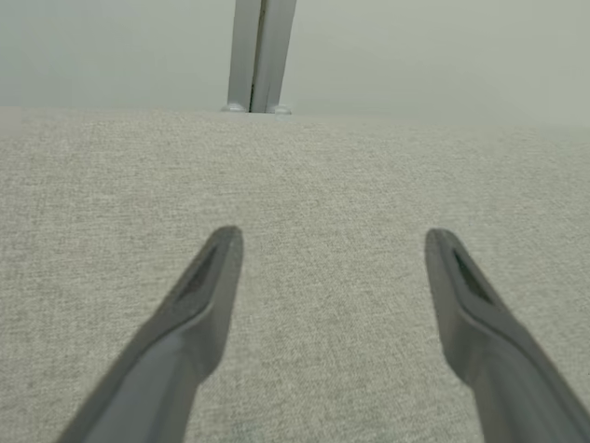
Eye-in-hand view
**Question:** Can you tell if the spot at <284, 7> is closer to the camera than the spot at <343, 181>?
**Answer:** nope

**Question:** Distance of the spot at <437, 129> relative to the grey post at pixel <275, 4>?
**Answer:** about 0.313 metres

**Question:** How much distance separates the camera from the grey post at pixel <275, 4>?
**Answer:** about 0.582 metres

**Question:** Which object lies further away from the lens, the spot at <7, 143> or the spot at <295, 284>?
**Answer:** the spot at <7, 143>

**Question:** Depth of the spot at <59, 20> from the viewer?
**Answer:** about 0.523 metres

